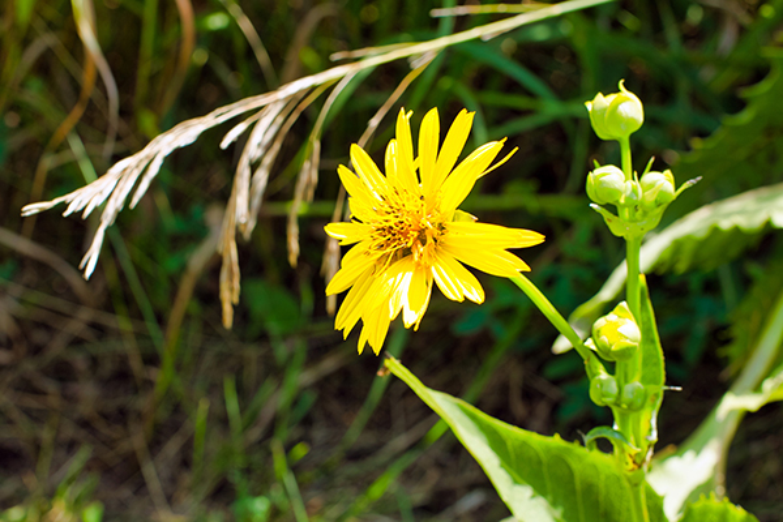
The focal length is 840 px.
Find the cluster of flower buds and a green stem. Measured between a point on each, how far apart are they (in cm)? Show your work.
Cluster of flower buds: at (621, 183), depth ≈ 21.7 cm
Green stem: at (551, 313), depth ≈ 22.4 cm
Difference in the image plane ≈ 3.8 cm
Depth difference = 22.4 − 21.7 = 0.7 cm
Straight-line distance = √(difference in the image plane² + depth difference²) = √(3.8² + 0.7²) = 3.9 cm
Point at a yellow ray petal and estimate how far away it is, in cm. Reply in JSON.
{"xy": [490, 235], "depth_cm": 23.4}
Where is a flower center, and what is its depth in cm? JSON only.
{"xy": [406, 230], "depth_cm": 26.7}
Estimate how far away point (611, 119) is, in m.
0.226
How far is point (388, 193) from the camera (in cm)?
27.4
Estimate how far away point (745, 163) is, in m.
0.395
